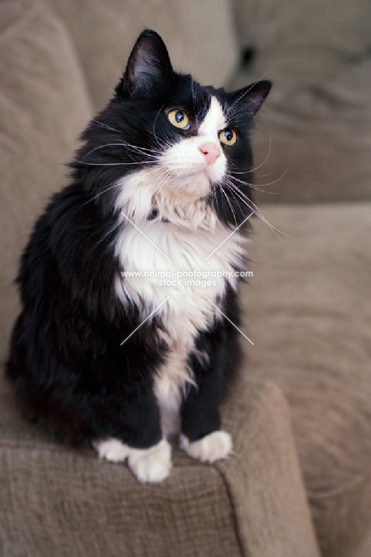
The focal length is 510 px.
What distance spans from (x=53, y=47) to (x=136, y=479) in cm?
102

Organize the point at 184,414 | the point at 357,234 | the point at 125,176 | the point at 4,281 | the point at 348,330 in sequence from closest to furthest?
1. the point at 125,176
2. the point at 184,414
3. the point at 4,281
4. the point at 348,330
5. the point at 357,234

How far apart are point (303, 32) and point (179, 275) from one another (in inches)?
77.1

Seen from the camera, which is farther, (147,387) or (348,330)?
(348,330)

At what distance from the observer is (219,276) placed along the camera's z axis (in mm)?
749

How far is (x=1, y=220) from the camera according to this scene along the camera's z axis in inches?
41.3

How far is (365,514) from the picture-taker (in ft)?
3.75

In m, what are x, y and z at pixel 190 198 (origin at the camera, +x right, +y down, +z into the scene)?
(0.01, -0.11, 0.69)

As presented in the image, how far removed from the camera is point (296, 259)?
1.57m

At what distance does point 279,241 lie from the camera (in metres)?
1.69

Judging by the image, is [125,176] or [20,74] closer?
[125,176]

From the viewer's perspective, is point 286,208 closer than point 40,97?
No

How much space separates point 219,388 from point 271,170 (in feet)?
4.05

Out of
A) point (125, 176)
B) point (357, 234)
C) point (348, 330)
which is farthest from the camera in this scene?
point (357, 234)

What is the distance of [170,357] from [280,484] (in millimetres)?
323

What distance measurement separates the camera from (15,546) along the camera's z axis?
0.85 m

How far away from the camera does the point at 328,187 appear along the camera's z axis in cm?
193

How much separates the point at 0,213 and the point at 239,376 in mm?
587

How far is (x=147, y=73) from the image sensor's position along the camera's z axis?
669 millimetres

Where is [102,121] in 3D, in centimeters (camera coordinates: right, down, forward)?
(-11, -22, 70)

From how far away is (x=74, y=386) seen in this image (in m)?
0.80

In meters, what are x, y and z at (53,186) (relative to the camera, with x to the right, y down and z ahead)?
(-0.32, -0.22, 1.22)

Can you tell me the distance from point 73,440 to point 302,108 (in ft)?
5.71
